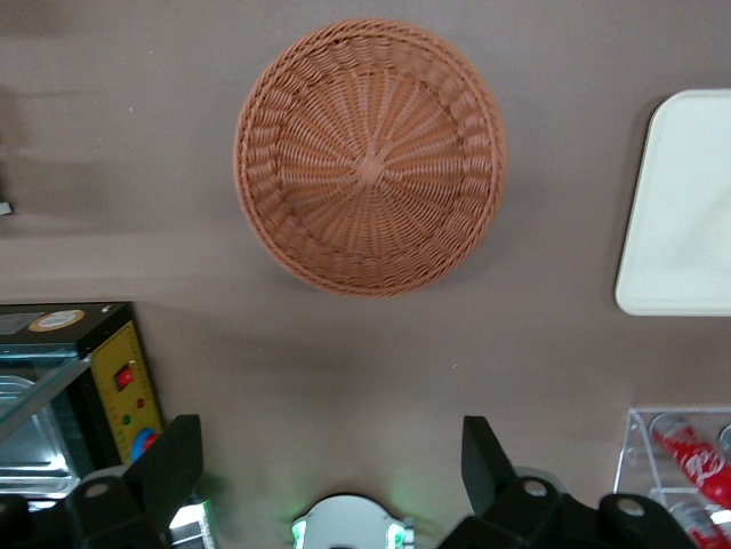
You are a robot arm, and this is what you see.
- the tray seen at (687, 216) camera range: 0.527 m
- the spot at pixel (195, 142) range from camera: 0.529 m
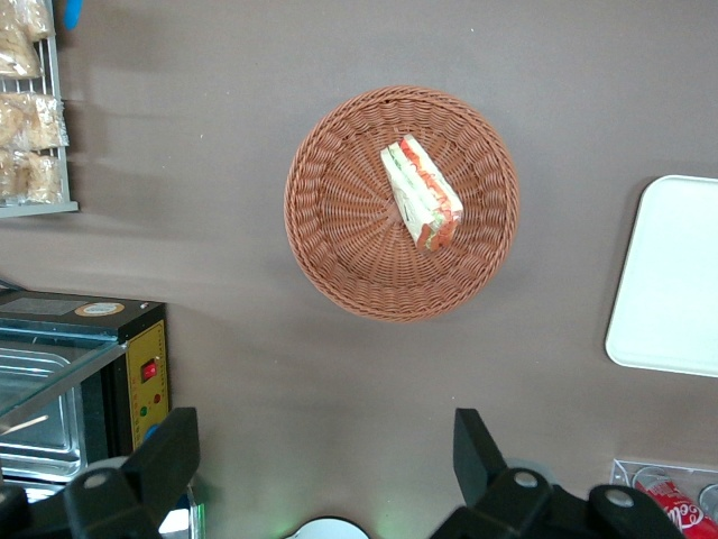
- the basket seen at (337, 241) camera range: 0.609 m
- the spot at pixel (128, 491) range from camera: 0.102 m
